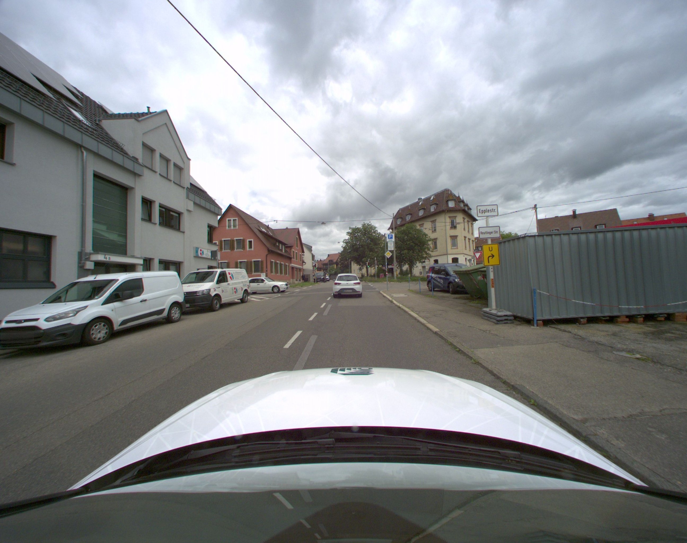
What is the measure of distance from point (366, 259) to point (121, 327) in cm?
3916

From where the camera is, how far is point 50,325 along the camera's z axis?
5.57m

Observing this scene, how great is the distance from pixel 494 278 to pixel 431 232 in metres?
40.7

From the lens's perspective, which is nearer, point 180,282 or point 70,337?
point 70,337

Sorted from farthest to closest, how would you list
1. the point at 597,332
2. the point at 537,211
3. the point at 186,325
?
the point at 537,211 > the point at 186,325 > the point at 597,332

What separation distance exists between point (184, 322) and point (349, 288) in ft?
26.5

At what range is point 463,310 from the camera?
346 inches

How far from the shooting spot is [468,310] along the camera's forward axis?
8679 mm

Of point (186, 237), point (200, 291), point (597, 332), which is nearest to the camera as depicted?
point (597, 332)

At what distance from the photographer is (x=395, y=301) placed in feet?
40.5

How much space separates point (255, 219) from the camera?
39.1 metres

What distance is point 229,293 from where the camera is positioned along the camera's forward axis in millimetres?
12814

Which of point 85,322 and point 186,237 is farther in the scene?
point 186,237

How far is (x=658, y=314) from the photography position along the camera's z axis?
602 centimetres

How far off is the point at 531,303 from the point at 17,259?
49.0 feet

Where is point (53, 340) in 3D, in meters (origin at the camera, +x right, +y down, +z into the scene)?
(-6.39, 1.51, 5.57)

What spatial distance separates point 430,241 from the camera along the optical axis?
3848cm

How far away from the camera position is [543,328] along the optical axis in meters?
5.72

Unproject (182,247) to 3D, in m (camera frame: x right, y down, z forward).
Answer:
(-10.10, -1.36, 15.61)

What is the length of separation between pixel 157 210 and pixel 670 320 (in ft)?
65.1

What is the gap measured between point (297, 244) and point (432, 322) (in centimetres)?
3995

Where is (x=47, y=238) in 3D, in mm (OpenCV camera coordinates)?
(-10490, -1083, 8958)

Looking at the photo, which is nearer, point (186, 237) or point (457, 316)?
point (457, 316)
